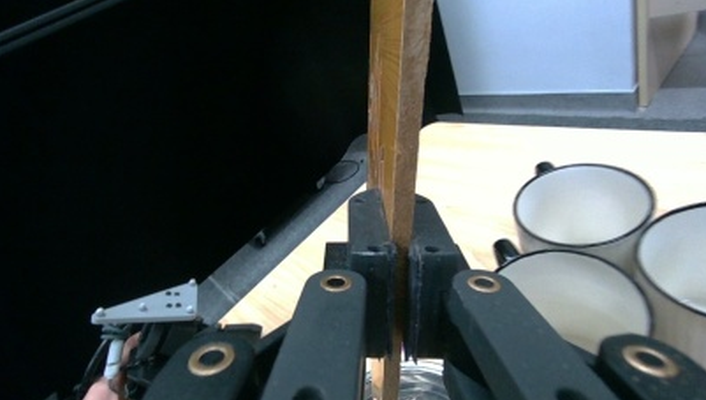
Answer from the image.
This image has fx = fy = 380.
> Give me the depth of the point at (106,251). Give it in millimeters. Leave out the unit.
1103
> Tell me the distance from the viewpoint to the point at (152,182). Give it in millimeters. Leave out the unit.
1144
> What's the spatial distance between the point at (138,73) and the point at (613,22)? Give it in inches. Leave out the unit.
59.0
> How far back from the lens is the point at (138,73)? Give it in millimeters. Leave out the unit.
1053
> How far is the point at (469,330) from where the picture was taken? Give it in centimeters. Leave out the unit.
6.6
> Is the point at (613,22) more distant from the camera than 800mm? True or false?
true
